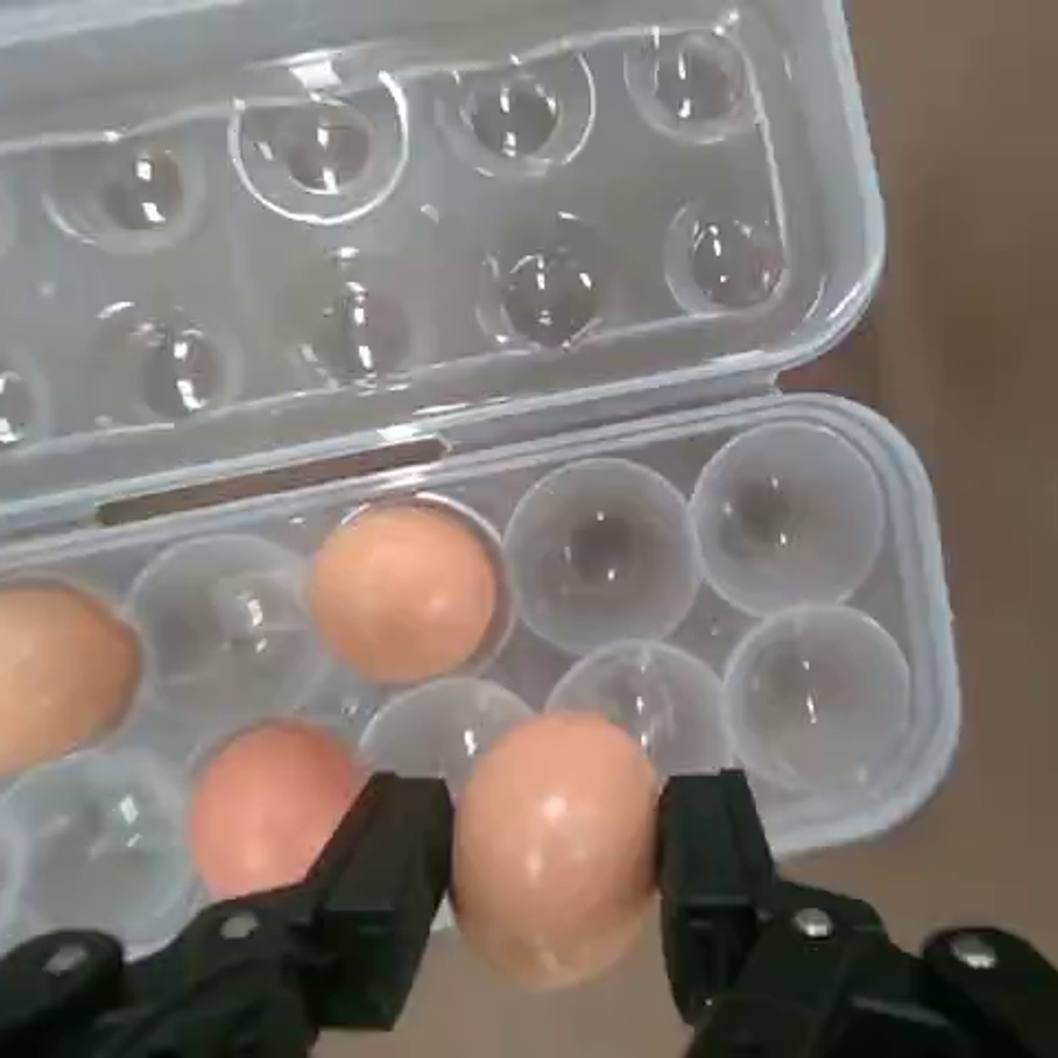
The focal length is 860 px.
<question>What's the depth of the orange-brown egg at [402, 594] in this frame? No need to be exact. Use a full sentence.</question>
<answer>The orange-brown egg at [402, 594] lies at roughly 19 centimetres from the camera.</answer>
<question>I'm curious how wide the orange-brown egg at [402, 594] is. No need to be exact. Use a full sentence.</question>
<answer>The physical width of the orange-brown egg at [402, 594] comes out to 4 centimetres.</answer>
